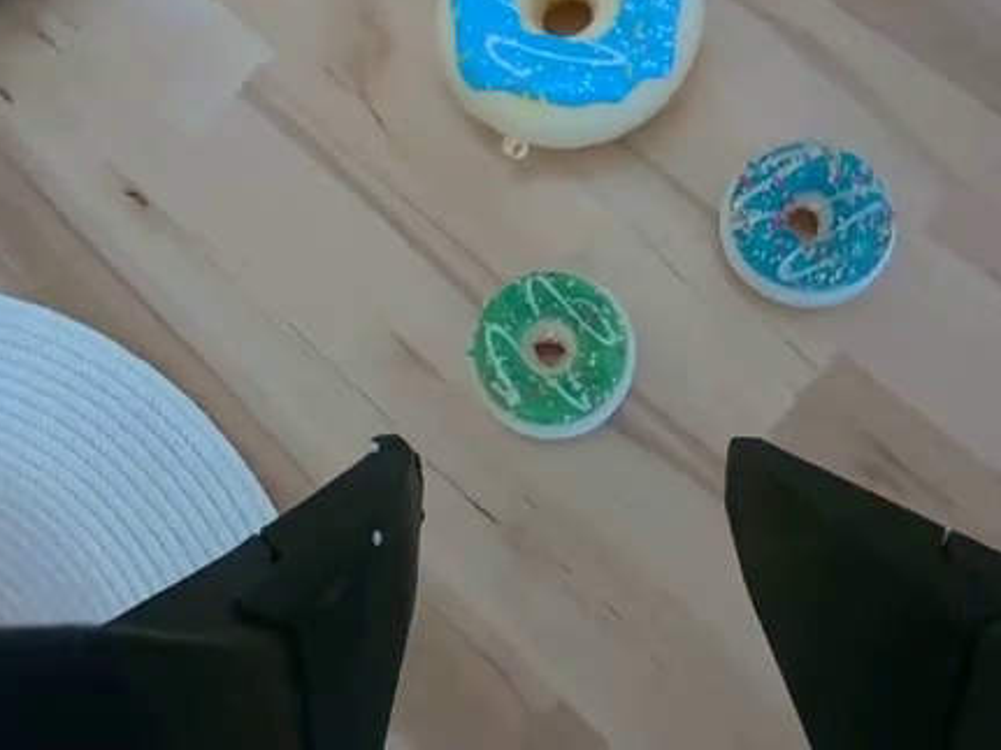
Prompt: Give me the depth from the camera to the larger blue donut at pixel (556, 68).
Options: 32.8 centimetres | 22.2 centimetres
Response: 22.2 centimetres

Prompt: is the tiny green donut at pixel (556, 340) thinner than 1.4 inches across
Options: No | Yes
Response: No

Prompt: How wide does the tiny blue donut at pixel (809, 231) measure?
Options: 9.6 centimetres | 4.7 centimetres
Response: 4.7 centimetres

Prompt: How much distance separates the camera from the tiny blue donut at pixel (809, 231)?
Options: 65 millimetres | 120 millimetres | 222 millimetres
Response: 222 millimetres

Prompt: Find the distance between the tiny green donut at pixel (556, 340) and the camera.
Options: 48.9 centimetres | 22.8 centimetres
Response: 22.8 centimetres

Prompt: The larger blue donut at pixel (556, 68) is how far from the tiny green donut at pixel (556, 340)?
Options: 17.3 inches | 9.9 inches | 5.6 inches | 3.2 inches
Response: 3.2 inches

